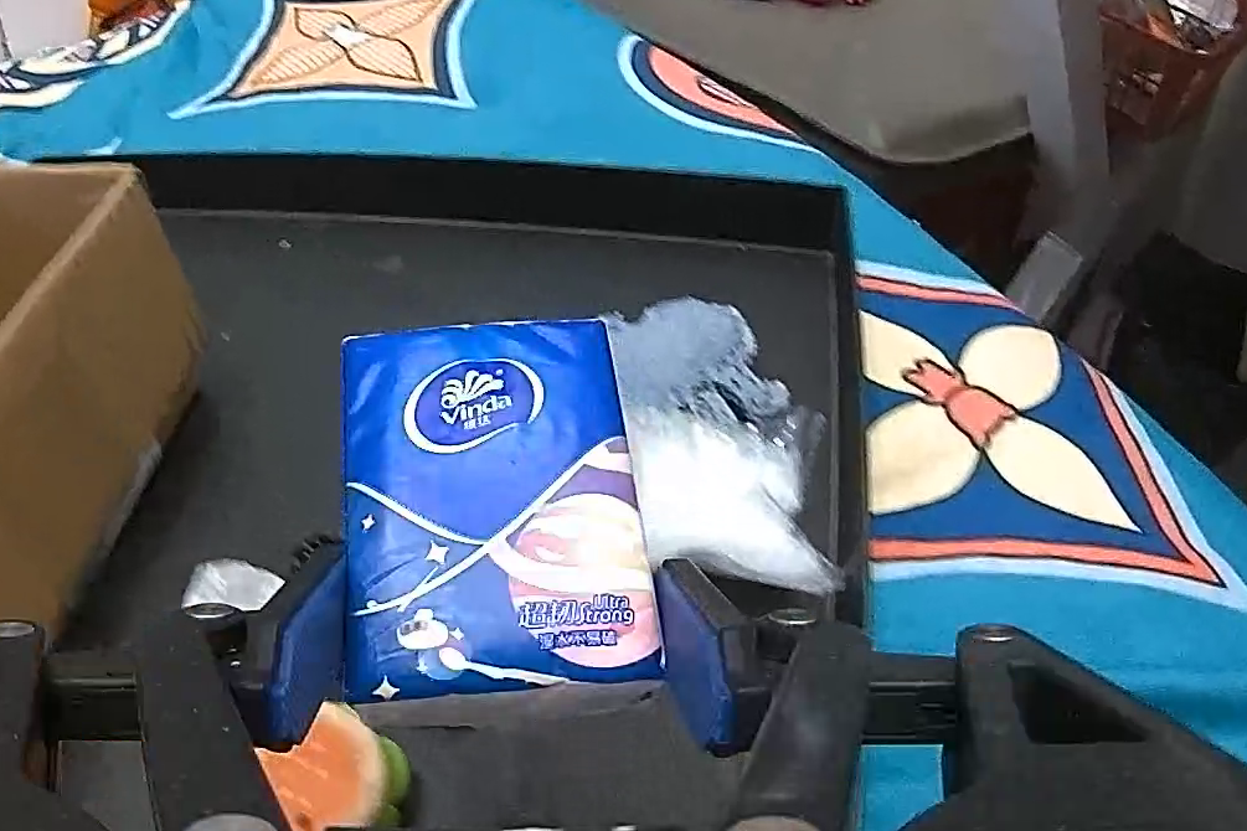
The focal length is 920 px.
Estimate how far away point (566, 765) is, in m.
0.23
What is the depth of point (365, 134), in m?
0.48
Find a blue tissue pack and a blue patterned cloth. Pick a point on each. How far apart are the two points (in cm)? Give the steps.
Blue tissue pack: at (495, 536), depth ≈ 12.8 cm
Blue patterned cloth: at (1026, 496), depth ≈ 27.9 cm
Difference across the image ≈ 18.3 cm
Depth difference = 27.9 - 12.8 = 15.1 cm
Distance = √(difference across the image² + depth difference²) = √(18.3² + 15.1²) = 23.7 cm
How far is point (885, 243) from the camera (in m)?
0.38
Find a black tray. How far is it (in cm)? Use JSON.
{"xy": [303, 256], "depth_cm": 40.1}
